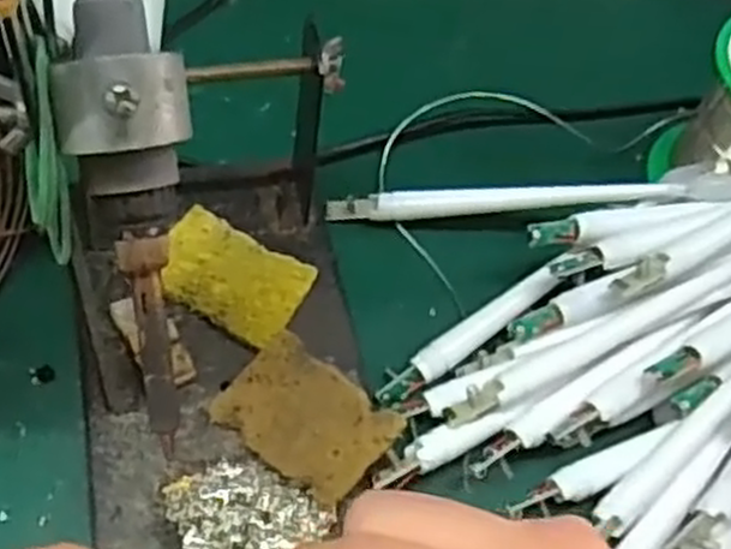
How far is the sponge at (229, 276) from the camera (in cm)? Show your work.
Edge pixels: (167, 235), (299, 307)
True span ≈ 5.6 cm
Apparent span = sqrt((299 - 167)^2 + (307 - 235)^2) = 150 px
Focal length ≈ 920 px
Depth = focal length * true span / apparent span = 920 * 5.6 / 150 = 34.3 cm
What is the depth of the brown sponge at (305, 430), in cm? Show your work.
Edge pixels: (243, 369), (370, 466)
True span ≈ 5.5 cm
Apparent span = sqrt((370 - 243)^2 + (466 - 369)^2) = 160 px
Depth = focal length * true span / apparent span = 920 * 5.5 / 160 = 31.6 cm
